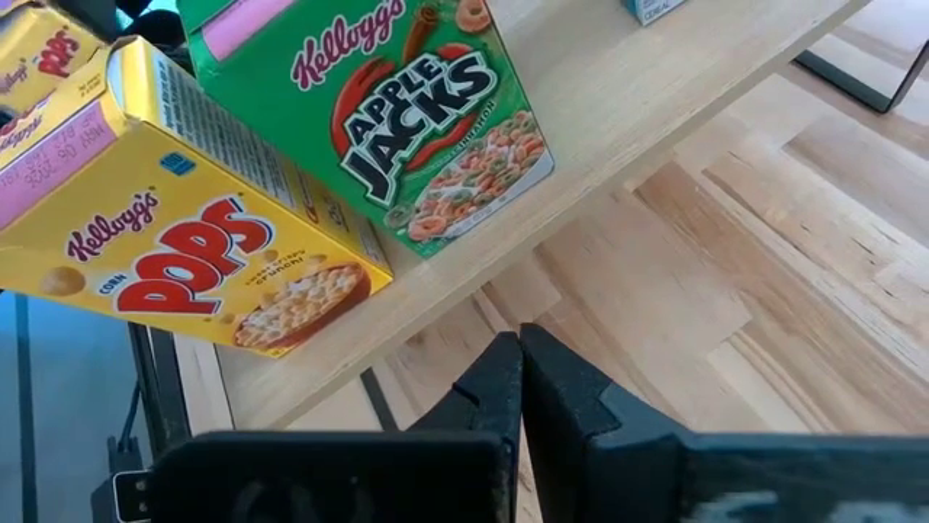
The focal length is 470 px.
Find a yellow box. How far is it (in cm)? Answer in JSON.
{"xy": [172, 231], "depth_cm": 14.5}
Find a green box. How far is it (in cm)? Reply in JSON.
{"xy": [369, 82], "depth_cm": 13.2}
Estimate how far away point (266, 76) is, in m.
0.12
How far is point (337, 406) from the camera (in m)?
0.38
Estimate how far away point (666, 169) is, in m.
0.35
